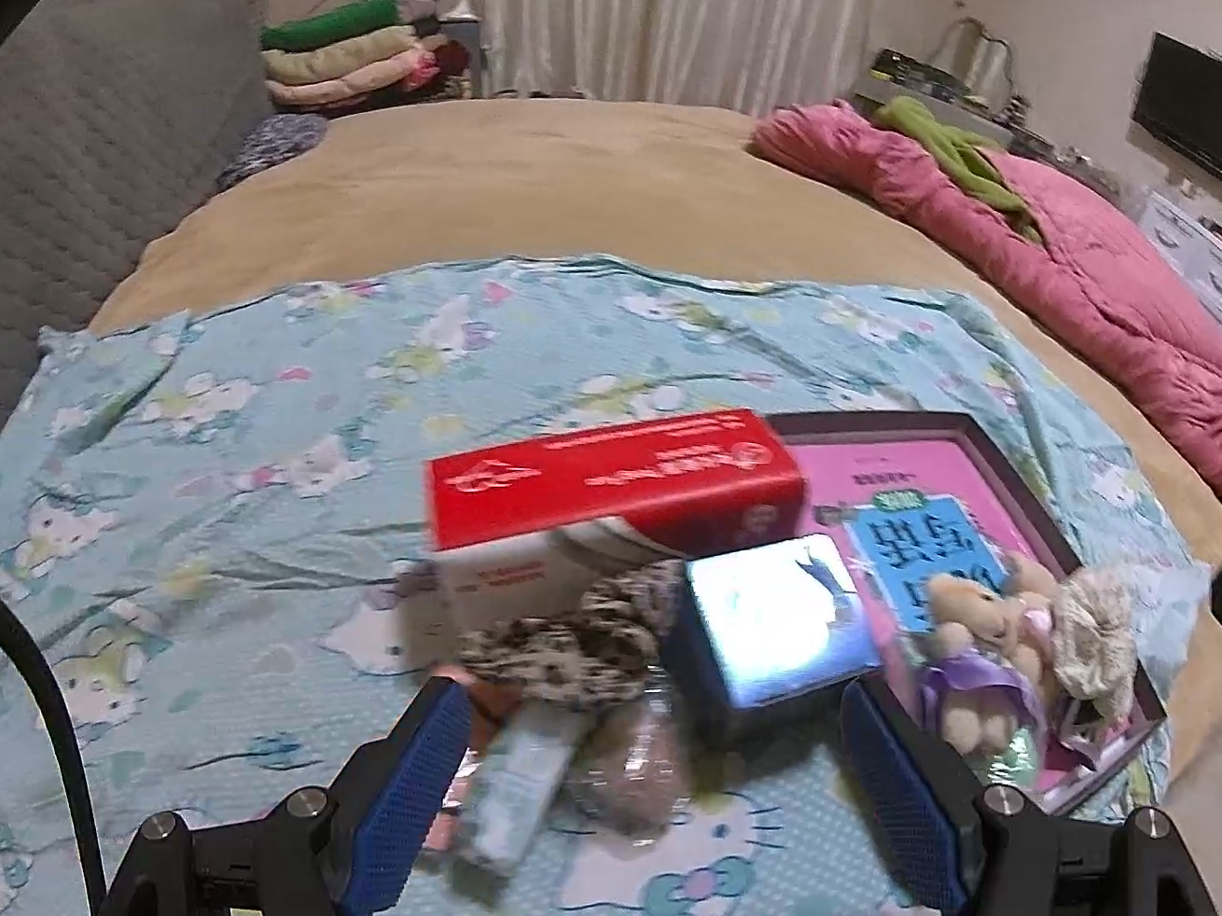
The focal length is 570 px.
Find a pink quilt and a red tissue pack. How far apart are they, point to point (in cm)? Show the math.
Pink quilt: at (1097, 284), depth ≈ 68.2 cm
Red tissue pack: at (533, 520), depth ≈ 23.9 cm
Gap in the image plane ≈ 88.2 cm
Depth gap = 68.2 − 23.9 = 44.3 cm
Distance = √(gap in the image plane² + depth gap²) = √(88.2² + 44.3²) = 98.7 cm
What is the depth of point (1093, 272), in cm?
70.1
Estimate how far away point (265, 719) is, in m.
0.23
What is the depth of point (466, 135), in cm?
93.3
